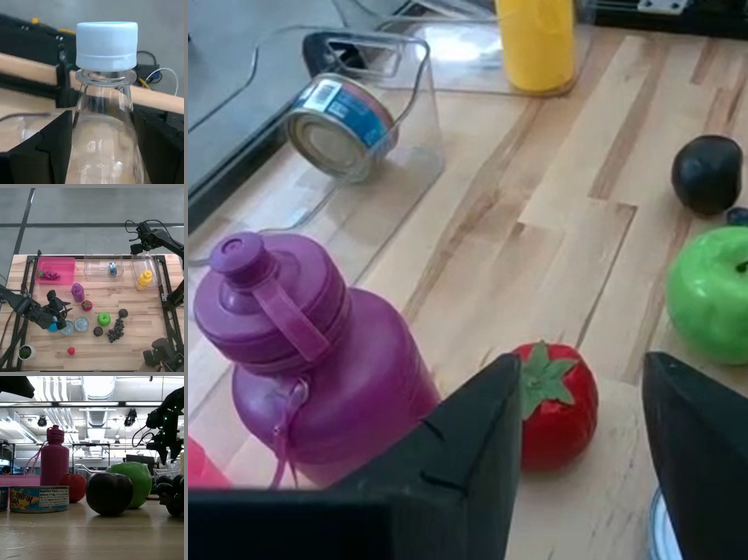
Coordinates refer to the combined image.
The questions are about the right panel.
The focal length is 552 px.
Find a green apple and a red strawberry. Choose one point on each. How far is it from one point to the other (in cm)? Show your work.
Green apple: pixel (740, 293), depth ≈ 29.5 cm
Red strawberry: pixel (553, 403), depth ≈ 27.3 cm
Gap in the image plane ≈ 11.5 cm
Depth gap = 29.5 - 27.3 = 2.2 cm
Distance = √(gap in the image plane² + depth gap²) = √(11.5² + 2.2²) = 11.7 cm
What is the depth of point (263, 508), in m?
0.04
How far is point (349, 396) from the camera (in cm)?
20.0
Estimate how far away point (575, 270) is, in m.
0.40
